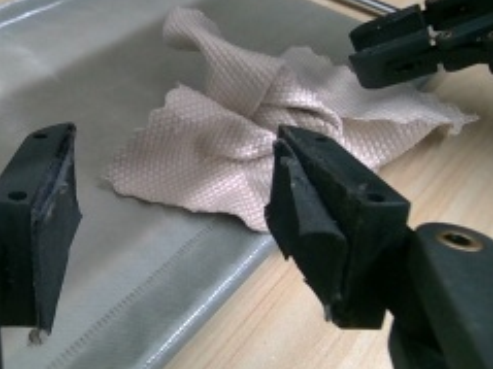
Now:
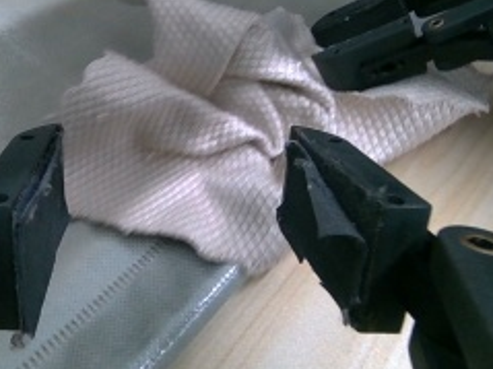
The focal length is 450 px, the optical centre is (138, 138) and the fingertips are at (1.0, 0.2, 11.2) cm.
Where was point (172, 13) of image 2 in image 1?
[220, 57]
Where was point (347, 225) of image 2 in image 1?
[327, 223]
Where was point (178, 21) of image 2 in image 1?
[225, 64]
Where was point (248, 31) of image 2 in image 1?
[278, 72]
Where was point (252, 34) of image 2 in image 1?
[281, 73]
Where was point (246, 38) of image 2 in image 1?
[277, 76]
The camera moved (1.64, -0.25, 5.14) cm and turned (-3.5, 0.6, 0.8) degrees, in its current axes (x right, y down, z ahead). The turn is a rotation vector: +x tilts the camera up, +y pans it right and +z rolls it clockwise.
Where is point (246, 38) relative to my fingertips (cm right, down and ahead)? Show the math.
In image 1: (277, 76)
Lens distortion: too large to triangulate
Depth ≈ 18.2 cm
Right of the camera = (x - centre x) * depth / focal length = (246 - 138) * 18.2 / 450 = 4.4 cm
Down from the camera = (y - centre y) * depth / focal length = (38 - 138) * 18.2 / 450 = -4.0 cm
Offset = (right, down, depth) - fingertips = (4.4, -4.0, 18.2) - (1.0, 0.2, 11.2) = (3.4, -4.2, 7.0) cm
Between the fingers? no
